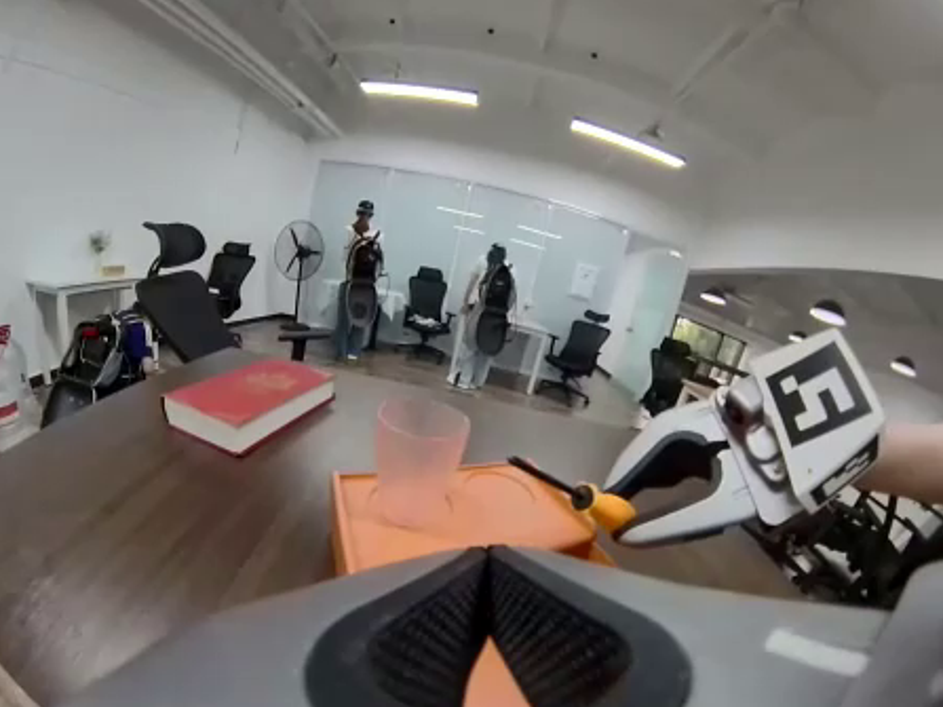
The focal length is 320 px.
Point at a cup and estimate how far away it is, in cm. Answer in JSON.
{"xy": [425, 467], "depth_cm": 23.5}
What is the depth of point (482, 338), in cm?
292.7
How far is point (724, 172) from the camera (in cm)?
319.4
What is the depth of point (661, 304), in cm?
433.6
